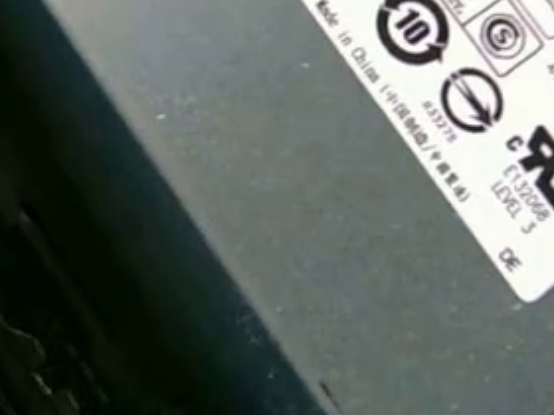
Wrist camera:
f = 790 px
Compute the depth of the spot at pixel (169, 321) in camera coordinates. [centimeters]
about 11.3 cm
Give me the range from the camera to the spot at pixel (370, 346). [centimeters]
about 6.7 cm
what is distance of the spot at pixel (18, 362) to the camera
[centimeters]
about 19.0 cm
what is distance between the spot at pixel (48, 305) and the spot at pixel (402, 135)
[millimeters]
about 145 mm
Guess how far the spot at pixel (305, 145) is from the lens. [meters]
about 0.068 m
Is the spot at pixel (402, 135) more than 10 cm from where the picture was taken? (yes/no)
no
